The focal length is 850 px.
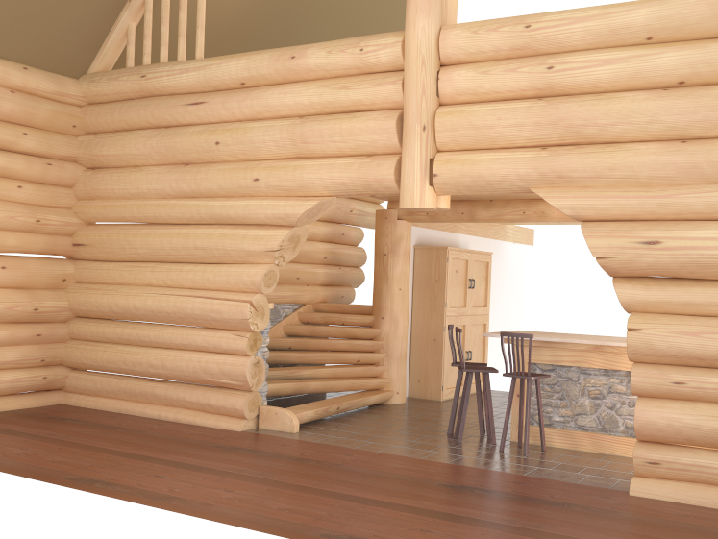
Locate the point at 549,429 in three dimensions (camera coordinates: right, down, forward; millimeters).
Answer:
(2192, 1849, 9768)

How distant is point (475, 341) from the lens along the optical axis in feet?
47.1

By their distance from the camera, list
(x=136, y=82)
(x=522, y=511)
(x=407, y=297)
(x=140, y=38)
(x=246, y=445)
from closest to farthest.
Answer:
(x=522, y=511)
(x=246, y=445)
(x=136, y=82)
(x=140, y=38)
(x=407, y=297)

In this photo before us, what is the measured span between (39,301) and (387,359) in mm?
4969

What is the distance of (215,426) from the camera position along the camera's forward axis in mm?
10102

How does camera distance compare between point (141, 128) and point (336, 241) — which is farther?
point (336, 241)

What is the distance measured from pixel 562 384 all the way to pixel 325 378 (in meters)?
3.66

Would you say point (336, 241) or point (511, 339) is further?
point (336, 241)

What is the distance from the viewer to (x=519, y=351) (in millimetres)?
9989

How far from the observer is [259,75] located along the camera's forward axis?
10.1 meters

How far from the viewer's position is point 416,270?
13.5 meters

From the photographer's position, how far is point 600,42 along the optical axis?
26.5 ft

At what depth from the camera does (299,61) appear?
9714mm

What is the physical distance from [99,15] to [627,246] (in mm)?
7407

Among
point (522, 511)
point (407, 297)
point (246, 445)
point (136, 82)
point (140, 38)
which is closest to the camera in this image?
point (522, 511)

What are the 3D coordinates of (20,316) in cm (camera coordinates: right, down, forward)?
(-432, 60, 1087)

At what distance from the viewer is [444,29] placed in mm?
8854

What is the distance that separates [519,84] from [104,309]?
6050 millimetres

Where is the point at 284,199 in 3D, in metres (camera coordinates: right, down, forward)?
(-0.85, -0.80, 9.82)

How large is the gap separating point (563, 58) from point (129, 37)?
599 cm

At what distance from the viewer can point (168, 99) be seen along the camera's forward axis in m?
10.8

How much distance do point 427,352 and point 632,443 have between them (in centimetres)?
456

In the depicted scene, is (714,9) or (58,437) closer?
(714,9)
